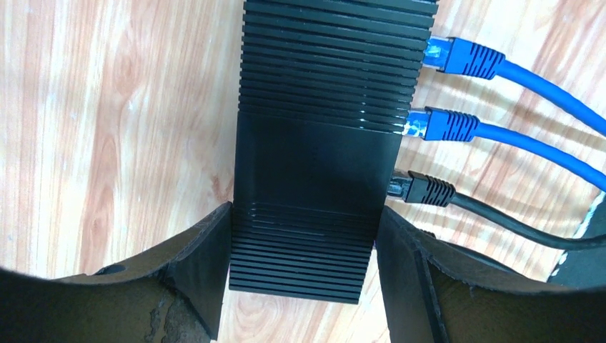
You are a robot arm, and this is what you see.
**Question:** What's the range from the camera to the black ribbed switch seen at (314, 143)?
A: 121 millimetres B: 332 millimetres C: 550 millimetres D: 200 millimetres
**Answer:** A

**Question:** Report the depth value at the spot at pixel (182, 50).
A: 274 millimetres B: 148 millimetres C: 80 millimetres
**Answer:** B

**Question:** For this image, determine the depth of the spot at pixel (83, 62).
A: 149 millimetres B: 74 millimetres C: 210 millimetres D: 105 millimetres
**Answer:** A

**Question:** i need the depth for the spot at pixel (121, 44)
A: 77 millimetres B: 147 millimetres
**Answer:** B

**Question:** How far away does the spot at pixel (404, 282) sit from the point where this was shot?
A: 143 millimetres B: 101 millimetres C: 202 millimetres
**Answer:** B

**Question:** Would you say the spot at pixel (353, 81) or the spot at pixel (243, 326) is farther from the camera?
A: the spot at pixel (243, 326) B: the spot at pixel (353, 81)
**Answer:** A

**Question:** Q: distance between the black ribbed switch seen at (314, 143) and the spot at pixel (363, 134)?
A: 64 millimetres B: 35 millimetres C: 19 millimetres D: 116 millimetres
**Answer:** C

